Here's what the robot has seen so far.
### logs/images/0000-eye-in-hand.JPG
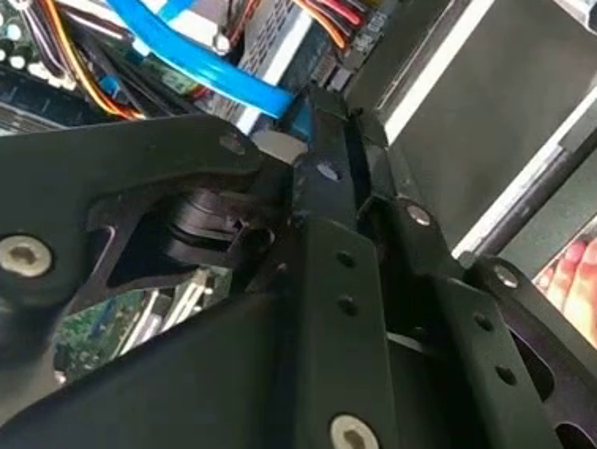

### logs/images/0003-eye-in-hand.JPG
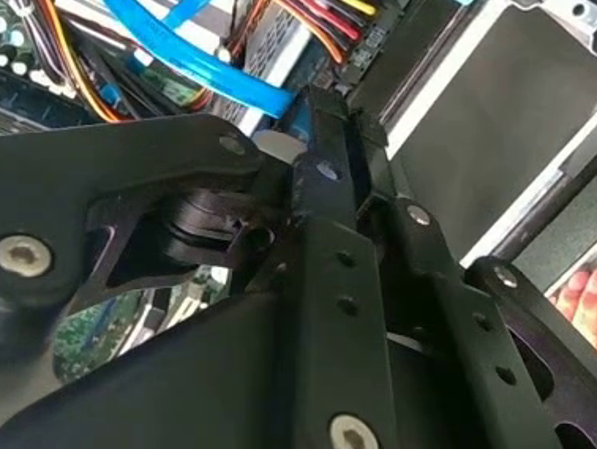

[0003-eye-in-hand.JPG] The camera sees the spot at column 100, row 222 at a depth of 86 mm.
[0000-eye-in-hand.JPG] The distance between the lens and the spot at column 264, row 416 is 71 mm.
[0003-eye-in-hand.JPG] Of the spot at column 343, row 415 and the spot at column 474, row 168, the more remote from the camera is the spot at column 474, row 168.
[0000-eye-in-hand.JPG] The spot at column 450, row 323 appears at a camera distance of 92 mm.
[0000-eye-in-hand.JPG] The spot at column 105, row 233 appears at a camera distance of 88 mm.
